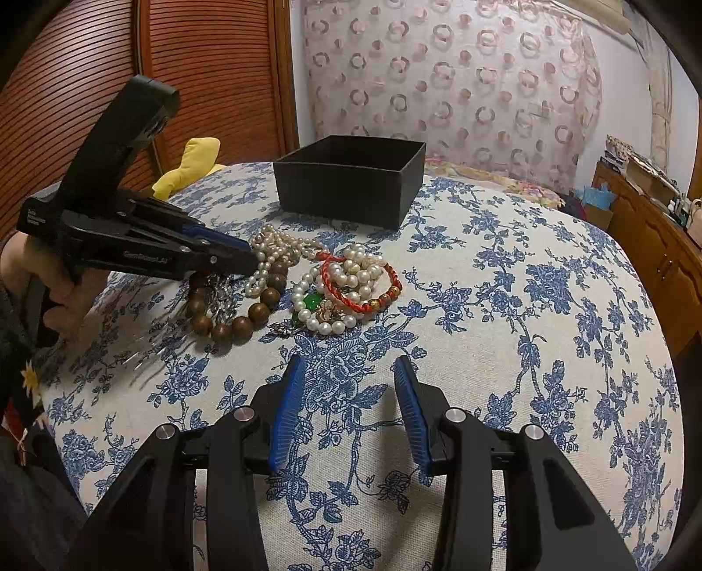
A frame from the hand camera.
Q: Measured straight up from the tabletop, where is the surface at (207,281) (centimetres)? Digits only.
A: 1.8
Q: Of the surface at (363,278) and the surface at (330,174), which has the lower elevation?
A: surface at (363,278)
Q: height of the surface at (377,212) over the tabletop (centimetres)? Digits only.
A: 1.5
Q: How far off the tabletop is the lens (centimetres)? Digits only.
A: 12.8
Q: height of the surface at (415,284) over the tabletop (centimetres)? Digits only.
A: 0.0
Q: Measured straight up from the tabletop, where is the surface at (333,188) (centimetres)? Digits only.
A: 3.4
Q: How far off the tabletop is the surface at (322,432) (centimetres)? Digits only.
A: 0.0
